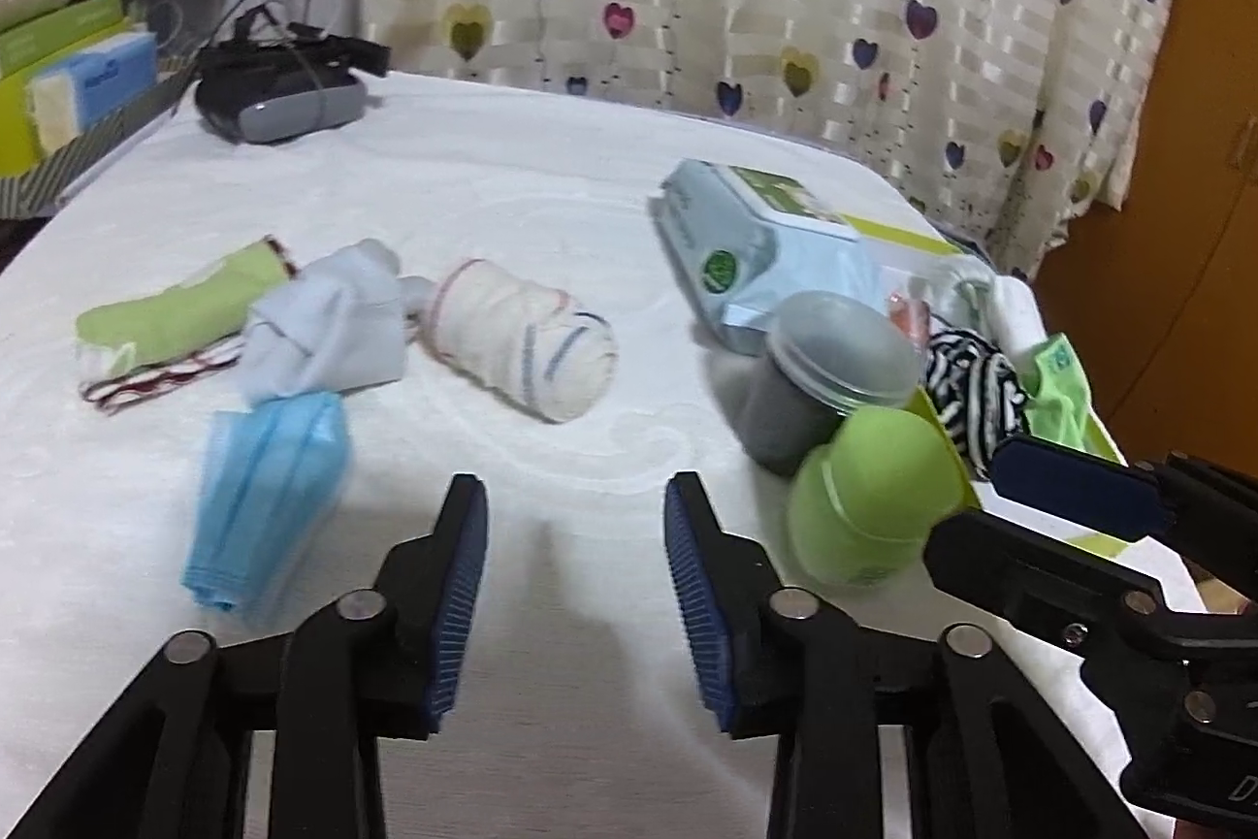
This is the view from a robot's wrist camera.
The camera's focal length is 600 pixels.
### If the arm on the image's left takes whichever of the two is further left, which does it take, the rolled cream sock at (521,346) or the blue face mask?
the blue face mask

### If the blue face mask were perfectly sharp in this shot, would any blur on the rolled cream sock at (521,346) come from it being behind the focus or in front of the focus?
behind the focus

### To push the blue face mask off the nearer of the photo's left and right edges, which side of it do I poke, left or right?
right

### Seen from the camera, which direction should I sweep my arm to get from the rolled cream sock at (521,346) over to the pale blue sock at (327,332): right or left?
left

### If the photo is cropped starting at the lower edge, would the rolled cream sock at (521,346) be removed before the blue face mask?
no

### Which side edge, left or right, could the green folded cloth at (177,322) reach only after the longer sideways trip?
right

